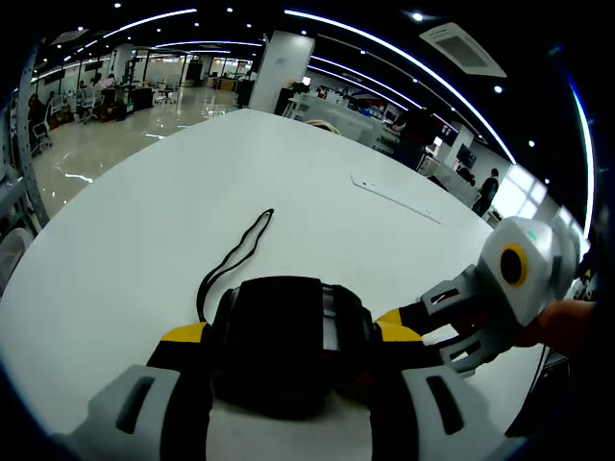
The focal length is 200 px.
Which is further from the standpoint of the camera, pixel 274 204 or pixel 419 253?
pixel 419 253

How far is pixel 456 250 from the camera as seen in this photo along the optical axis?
38.7 cm

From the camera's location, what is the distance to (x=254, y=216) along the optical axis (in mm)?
247

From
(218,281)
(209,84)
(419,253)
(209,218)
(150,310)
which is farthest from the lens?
(209,84)

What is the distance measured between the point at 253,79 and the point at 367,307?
556.6cm

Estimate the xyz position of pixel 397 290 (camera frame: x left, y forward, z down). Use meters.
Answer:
(-0.124, 0.225, 0.074)

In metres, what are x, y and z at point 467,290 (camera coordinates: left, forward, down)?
(-0.133, 0.112, 0.047)

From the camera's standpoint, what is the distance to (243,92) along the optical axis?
409.8 centimetres

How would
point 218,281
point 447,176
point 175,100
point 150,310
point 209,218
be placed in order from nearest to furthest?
1. point 150,310
2. point 218,281
3. point 209,218
4. point 447,176
5. point 175,100

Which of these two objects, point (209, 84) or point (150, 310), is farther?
point (209, 84)

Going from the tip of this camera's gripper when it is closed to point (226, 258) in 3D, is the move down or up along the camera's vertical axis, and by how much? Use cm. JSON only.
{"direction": "up", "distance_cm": 3.2}

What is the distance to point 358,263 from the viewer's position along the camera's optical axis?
24.0cm

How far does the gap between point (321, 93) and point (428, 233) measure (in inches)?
211.44

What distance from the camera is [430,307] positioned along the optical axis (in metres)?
0.127

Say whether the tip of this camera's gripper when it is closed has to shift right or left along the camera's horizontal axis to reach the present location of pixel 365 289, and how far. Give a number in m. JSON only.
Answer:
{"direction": "right", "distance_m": 0.071}

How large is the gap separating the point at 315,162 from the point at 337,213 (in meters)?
0.208

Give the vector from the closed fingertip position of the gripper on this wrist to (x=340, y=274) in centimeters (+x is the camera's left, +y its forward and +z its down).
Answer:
(-4.3, 10.3, -1.1)

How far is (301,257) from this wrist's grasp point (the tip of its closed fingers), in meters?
0.107

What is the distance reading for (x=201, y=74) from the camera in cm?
426.3

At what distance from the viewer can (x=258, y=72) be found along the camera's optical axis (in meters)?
3.764

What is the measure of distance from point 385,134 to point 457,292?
10.641 feet

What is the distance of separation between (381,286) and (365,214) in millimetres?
157

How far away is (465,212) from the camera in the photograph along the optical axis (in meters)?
0.800

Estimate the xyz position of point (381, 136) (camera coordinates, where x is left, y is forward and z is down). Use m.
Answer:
(-1.297, 2.720, -1.474)

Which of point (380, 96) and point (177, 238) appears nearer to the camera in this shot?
point (177, 238)

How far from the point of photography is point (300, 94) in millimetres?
2492

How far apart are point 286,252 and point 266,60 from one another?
5.403 metres
